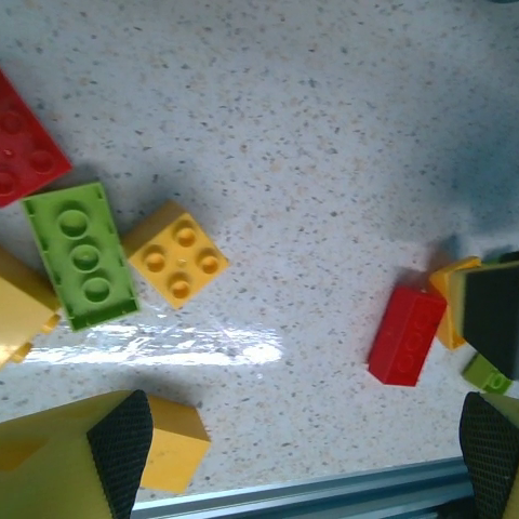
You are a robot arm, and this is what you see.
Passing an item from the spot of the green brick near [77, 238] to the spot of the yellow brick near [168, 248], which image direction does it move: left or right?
right
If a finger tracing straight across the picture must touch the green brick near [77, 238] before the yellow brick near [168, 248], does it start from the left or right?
left
